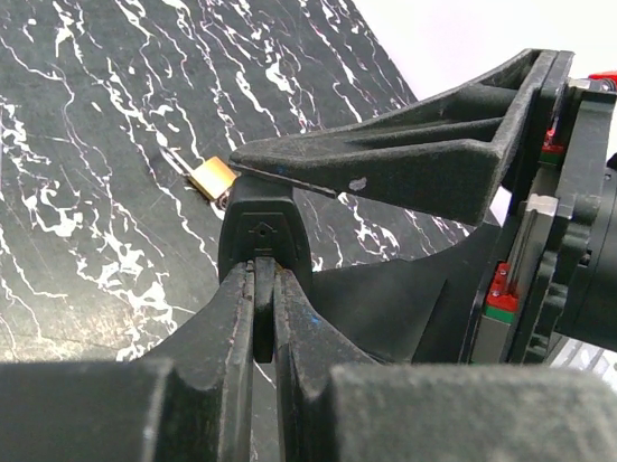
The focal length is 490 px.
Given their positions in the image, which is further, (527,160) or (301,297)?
(527,160)

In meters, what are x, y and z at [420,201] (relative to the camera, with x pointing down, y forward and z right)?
(-0.008, 0.129, 0.029)

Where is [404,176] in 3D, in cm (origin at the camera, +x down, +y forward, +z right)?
(-1.4, 12.8, 2.5)

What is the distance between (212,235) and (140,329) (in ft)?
0.34

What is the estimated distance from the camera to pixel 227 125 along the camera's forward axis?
1.563 feet

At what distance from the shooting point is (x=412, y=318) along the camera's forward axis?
180mm

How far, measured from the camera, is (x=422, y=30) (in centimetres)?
70.0

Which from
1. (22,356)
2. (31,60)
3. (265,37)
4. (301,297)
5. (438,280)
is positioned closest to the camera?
(301,297)

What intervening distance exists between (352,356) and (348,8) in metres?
0.72

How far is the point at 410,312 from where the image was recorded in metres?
0.18

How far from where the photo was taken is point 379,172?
0.430 ft

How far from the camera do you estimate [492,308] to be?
5.42 inches

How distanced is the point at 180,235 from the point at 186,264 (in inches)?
1.02

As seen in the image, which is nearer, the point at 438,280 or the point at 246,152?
the point at 246,152

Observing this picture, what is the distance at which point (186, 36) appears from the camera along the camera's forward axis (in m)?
0.50

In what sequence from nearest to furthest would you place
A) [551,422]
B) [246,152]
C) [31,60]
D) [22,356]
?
[551,422]
[246,152]
[22,356]
[31,60]

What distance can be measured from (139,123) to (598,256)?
14.73 inches

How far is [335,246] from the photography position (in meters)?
0.49

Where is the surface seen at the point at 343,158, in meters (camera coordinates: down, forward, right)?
(-0.020, 0.135, 0.009)

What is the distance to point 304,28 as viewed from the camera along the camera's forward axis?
62.2cm

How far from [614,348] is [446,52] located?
2.011ft

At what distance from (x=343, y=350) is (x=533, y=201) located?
0.234 feet

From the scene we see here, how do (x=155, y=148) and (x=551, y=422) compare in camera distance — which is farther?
(x=155, y=148)
